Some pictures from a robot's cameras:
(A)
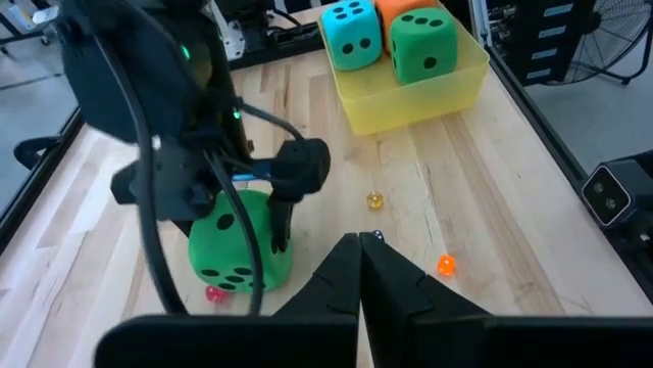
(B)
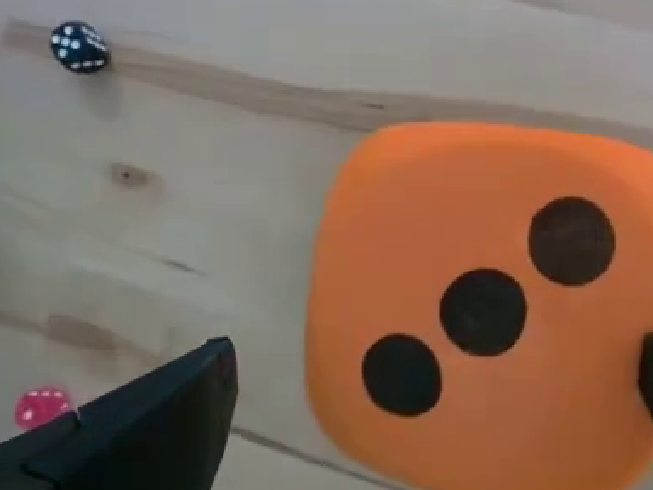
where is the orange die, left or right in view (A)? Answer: right
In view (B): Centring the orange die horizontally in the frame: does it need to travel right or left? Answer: left
